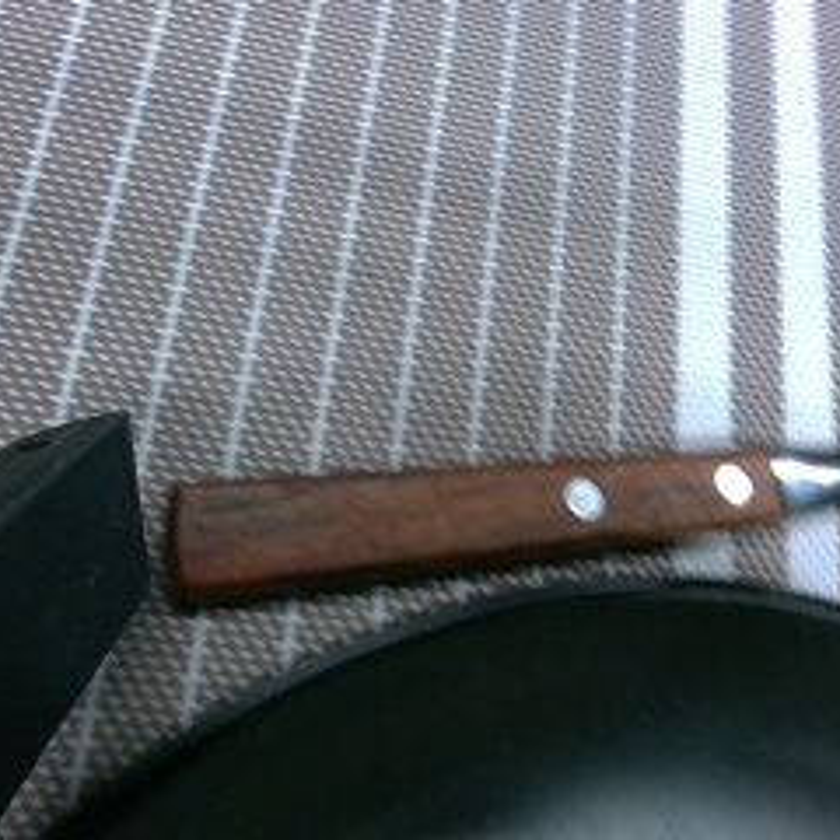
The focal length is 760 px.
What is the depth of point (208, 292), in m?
0.121
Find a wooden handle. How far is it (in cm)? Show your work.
Pixel: (271, 533)
Opposite edges: (473, 470), (479, 561)
Size in pixels = sqrt((479 - 473)^2 + (561 - 470)^2) = 91 px
Real size ≈ 1.3 cm
Distance from the camera = focal length * real size / size in pixels = 760 * 1.3 / 91 = 10.9 cm
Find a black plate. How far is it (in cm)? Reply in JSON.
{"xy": [649, 708], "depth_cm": 10.6}
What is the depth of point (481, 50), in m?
0.146
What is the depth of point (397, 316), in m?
0.128
